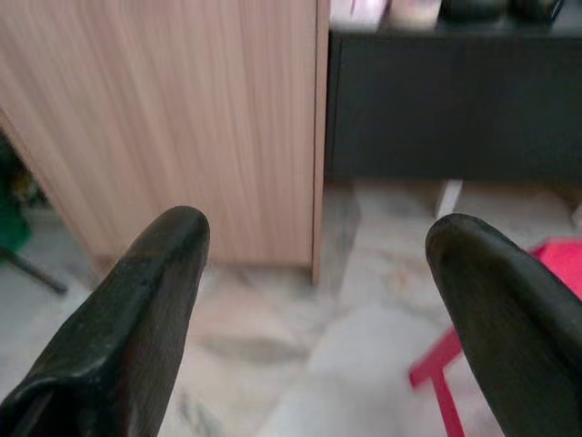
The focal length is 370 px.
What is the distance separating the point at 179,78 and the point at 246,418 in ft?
2.109

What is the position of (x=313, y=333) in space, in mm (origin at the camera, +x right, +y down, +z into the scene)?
(46, 269, 861)

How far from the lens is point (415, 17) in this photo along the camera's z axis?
2.259ft

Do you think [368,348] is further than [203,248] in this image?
Yes

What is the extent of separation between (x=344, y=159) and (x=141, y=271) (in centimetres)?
83.1

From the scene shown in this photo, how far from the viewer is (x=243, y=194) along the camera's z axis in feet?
2.448

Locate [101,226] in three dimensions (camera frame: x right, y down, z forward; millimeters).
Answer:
(-435, 18, 836)

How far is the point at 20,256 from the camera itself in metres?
1.031

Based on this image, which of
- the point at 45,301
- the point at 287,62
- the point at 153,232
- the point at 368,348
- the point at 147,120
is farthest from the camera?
the point at 45,301

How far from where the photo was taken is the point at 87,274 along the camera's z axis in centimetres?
98.3

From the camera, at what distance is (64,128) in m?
0.660

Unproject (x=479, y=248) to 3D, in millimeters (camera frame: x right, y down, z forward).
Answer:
(41, 7, 82)

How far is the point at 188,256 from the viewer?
0.085m

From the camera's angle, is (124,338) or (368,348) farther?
(368,348)

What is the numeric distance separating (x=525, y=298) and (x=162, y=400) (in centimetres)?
7.4

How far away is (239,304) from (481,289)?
879mm

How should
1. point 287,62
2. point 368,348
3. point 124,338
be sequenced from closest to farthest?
point 124,338 → point 287,62 → point 368,348

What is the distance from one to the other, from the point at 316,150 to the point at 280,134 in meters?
0.073

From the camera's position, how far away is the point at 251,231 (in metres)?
0.821

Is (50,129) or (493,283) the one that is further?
(50,129)

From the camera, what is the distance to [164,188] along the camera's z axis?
2.445ft

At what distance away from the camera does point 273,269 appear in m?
0.991
